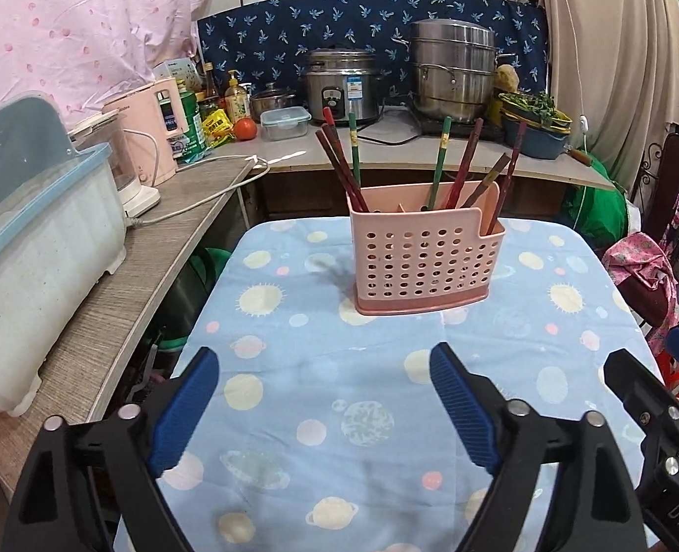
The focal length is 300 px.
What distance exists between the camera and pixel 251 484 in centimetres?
22.9

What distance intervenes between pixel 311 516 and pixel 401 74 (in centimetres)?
130.9

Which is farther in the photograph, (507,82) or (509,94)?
(507,82)

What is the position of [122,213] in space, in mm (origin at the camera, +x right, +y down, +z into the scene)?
(-320, -89, 358)

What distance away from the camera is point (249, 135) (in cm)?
85.5

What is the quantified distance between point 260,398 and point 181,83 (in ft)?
3.137

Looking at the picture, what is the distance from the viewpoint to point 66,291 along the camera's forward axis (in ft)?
0.848

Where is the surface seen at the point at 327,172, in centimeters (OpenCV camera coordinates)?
(-3.1, -28.2, 79.7)

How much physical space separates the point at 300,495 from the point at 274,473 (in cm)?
3.3

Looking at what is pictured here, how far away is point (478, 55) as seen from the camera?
24.32 inches

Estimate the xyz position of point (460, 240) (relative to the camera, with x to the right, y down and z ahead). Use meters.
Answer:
(0.131, -0.037, 0.309)

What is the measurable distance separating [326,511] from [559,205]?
1.054 metres

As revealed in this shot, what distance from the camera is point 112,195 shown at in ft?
1.064

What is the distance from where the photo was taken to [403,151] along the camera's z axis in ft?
2.324

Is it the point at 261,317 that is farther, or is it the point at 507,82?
the point at 507,82

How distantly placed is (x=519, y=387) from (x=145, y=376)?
2.083 feet

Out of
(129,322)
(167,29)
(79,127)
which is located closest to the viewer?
(129,322)

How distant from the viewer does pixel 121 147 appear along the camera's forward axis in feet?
1.558

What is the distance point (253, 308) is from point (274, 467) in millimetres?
216

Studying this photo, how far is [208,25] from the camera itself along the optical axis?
82.9 centimetres

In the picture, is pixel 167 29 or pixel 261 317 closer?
pixel 261 317

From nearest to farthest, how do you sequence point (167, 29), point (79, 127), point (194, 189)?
1. point (79, 127)
2. point (194, 189)
3. point (167, 29)

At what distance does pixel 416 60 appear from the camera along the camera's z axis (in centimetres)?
71.1
